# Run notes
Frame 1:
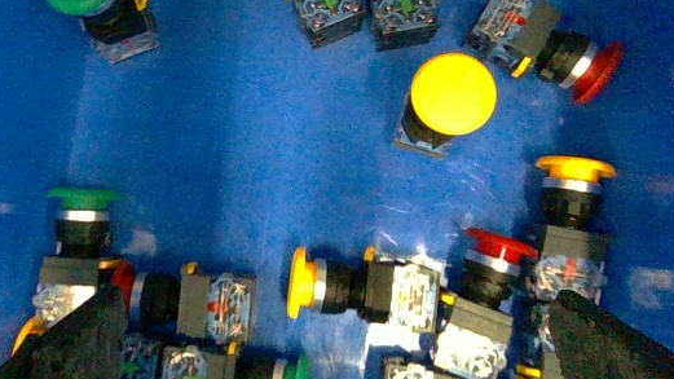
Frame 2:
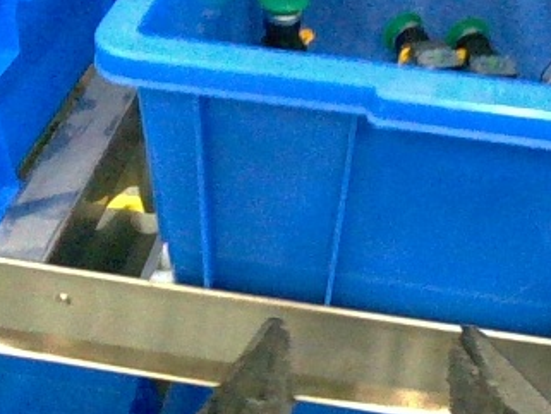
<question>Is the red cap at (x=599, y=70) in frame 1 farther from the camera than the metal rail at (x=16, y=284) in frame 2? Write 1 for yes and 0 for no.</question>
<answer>0</answer>
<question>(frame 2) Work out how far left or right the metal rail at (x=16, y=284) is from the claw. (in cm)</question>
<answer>left 16.0</answer>
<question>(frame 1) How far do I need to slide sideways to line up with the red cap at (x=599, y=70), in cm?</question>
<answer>right 15.6</answer>
